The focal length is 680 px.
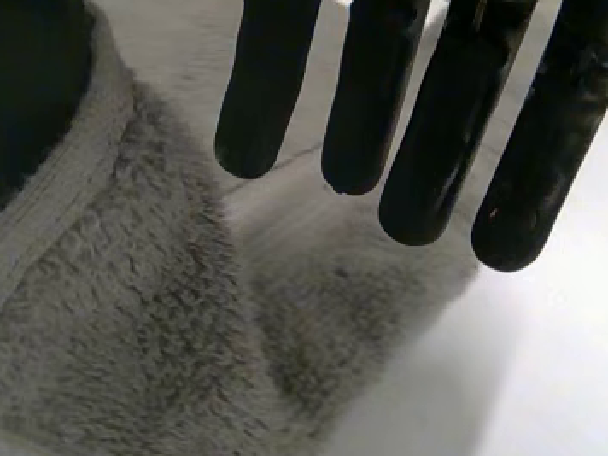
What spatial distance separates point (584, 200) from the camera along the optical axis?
1.315 ft

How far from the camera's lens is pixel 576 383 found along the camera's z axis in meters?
0.28

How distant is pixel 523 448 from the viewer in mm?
248

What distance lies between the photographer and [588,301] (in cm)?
32.4

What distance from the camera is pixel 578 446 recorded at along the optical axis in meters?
0.26
